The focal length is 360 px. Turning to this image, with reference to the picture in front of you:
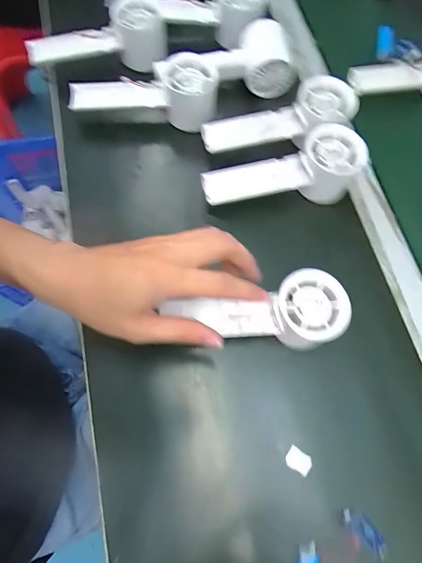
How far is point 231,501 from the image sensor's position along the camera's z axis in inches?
13.93

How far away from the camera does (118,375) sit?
376mm

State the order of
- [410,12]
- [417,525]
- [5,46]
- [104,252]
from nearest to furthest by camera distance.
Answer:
[104,252]
[417,525]
[410,12]
[5,46]

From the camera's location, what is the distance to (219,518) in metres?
0.35

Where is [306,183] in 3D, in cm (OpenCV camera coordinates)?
(9.6, -9.8, 35.8)

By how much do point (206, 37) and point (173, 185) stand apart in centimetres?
19.0

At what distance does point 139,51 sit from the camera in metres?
0.41

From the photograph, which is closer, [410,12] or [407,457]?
[407,457]

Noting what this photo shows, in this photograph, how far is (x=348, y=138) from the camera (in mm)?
351

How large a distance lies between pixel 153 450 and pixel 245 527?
4.53 inches

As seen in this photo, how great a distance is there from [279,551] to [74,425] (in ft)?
0.89

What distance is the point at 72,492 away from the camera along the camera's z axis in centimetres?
41.9

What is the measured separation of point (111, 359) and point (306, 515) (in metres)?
0.24

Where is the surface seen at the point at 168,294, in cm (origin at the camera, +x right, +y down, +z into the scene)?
(-3.0, 0.9, 24.6)

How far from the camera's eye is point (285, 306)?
0.975ft

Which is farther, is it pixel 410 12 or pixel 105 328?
pixel 410 12

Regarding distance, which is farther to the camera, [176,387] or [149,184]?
[149,184]

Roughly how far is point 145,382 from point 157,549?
15.6 centimetres

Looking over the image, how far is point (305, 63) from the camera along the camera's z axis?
0.49m

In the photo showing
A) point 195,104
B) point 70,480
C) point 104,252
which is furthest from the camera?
point 70,480

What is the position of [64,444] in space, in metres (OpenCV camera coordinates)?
(-0.179, 0.198, 0.434)

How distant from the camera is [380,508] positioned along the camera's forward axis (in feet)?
1.06

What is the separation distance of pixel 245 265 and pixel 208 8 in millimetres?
367
